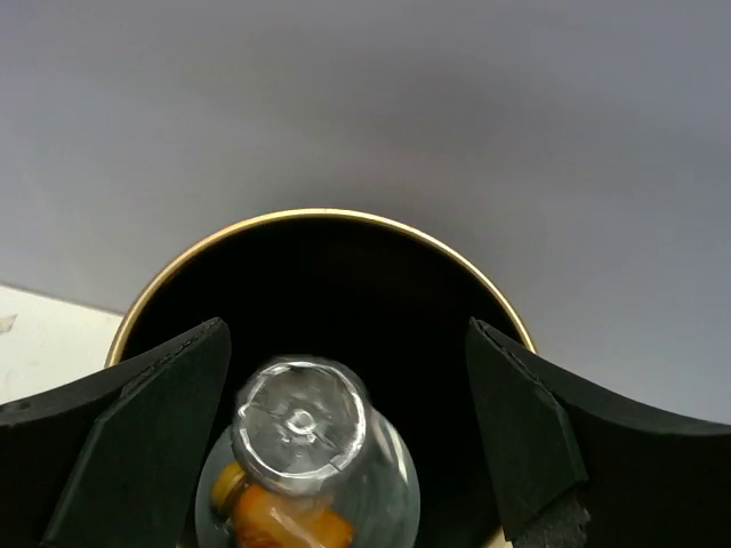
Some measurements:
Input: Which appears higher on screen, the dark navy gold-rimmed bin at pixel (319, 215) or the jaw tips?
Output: the dark navy gold-rimmed bin at pixel (319, 215)
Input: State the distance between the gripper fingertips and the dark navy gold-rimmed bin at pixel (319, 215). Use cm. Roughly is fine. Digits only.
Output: 16
